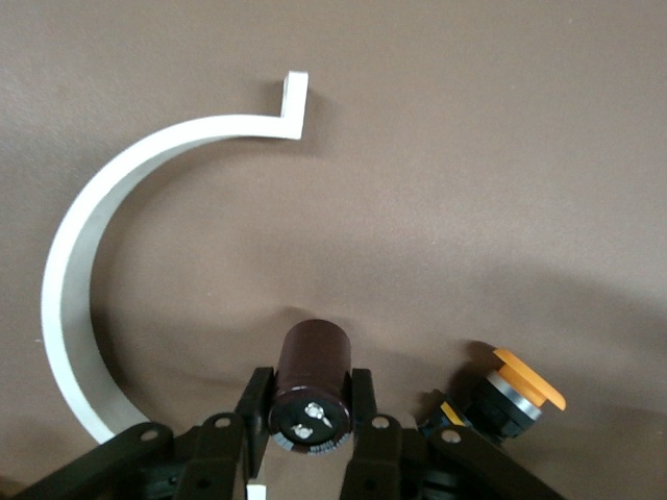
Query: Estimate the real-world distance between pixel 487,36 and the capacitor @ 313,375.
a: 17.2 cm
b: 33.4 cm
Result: a
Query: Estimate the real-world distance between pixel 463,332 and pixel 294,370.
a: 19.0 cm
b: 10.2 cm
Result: b
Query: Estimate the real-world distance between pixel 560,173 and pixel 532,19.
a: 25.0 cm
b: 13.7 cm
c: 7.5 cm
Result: c
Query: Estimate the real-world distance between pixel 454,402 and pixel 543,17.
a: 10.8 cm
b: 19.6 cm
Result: b
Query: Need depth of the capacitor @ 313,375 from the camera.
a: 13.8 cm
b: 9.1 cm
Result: a
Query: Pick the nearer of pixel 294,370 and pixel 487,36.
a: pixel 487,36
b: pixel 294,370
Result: b
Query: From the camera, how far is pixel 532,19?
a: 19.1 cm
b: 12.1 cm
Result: a
